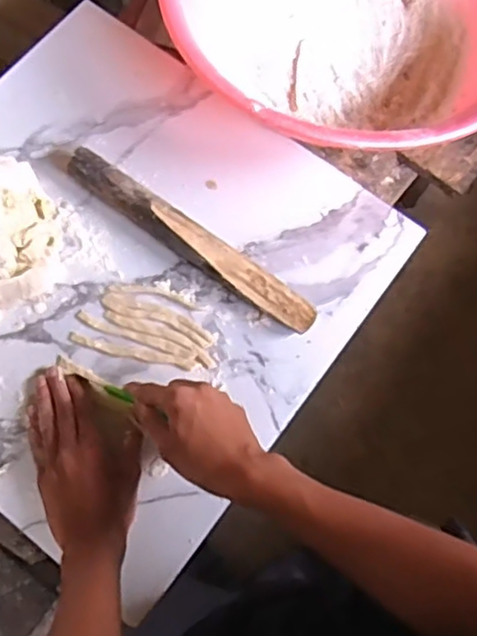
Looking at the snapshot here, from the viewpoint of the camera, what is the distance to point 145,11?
2.525 feet

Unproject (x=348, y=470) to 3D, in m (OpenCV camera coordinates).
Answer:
(0.256, 0.354, 1.560)

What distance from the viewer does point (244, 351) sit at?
669mm

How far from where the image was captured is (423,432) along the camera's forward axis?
1.55m

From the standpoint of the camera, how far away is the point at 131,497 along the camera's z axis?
0.60 metres

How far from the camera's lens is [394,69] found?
78.6 cm

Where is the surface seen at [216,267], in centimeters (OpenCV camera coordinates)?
(-2.2, -5.1, 65.9)

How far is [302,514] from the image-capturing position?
1.577 ft

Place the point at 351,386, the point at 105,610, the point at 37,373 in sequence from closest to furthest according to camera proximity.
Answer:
1. the point at 105,610
2. the point at 37,373
3. the point at 351,386

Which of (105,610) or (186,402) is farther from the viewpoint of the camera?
(186,402)

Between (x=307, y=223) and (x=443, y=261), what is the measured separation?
103.4 cm

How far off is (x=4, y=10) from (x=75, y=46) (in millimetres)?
342

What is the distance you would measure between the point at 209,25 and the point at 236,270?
1.050 ft

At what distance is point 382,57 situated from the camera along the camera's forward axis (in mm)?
789

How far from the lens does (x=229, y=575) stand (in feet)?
4.05

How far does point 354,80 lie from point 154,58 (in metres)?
0.24

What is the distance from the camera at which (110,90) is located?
2.460 ft

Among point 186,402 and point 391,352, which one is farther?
point 391,352

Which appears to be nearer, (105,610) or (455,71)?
(105,610)

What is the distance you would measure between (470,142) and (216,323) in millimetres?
381

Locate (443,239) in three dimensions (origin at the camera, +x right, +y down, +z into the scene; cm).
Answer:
(51.6, -19.8, 165.5)

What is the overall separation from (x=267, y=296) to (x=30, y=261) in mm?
243

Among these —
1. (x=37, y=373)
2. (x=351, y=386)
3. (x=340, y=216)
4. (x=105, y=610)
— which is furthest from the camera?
(x=351, y=386)
